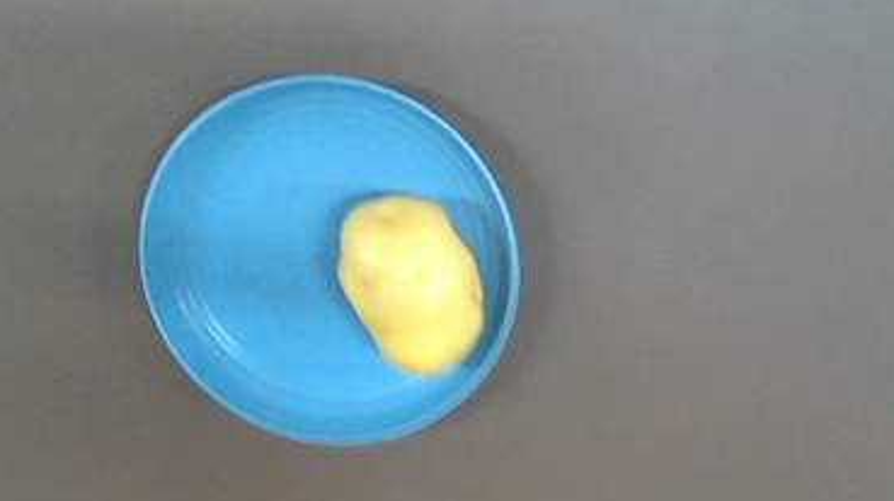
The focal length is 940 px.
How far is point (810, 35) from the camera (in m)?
0.44
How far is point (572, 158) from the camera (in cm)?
47.7
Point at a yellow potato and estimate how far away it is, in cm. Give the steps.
Pixel: (408, 272)
Opposite edges: (373, 203), (454, 365)
Size in pixels = √((454 - 373)² + (365 - 203)²) = 181 px
Physical size ≈ 9.1 cm
Depth = focal length · physical size / size in pixels = 940 · 9.1 / 181 = 47.3 cm
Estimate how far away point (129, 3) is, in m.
0.47
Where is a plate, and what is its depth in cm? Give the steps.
Pixel: (253, 192)
Opposite edges: (192, 122), (466, 396)
Size in pixels = √((466 - 192)² + (396 - 122)²) = 387 px
Physical size ≈ 20.0 cm
Depth = focal length · physical size / size in pixels = 940 · 20.0 / 387 = 48.6 cm
